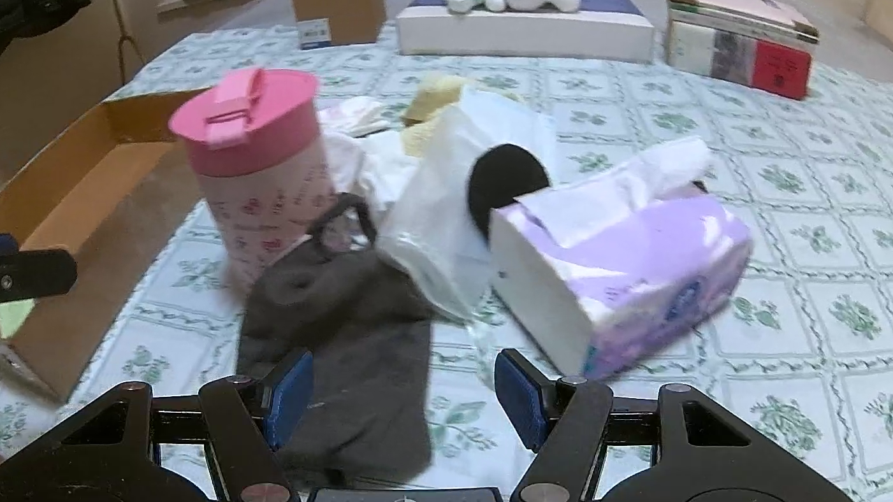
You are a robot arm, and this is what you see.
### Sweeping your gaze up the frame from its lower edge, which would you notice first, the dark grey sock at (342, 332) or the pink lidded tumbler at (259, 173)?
The dark grey sock

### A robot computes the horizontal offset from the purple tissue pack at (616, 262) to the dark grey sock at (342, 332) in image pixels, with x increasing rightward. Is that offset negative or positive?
Negative

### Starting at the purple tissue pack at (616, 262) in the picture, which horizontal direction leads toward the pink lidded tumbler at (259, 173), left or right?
Left

